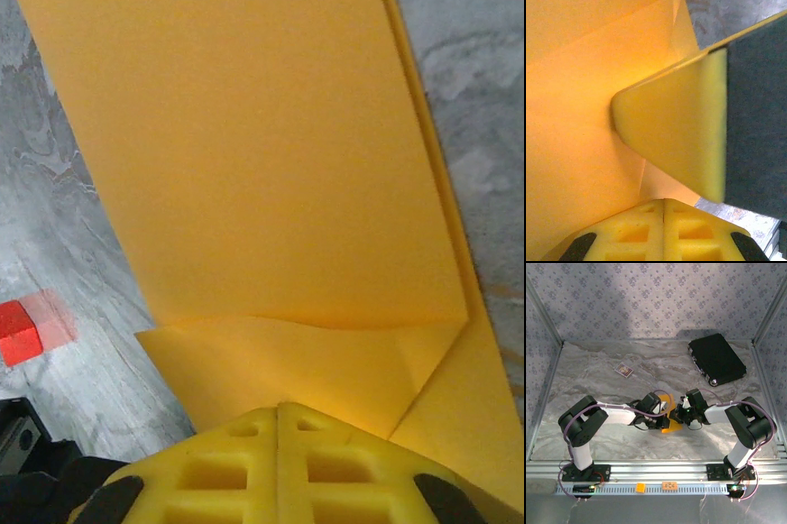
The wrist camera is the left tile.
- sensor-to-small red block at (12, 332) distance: 37 centimetres
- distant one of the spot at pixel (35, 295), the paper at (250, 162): the spot at pixel (35, 295)
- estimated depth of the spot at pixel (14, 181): 25 centimetres
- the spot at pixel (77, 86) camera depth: 12 centimetres
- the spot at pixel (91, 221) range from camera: 16 centimetres
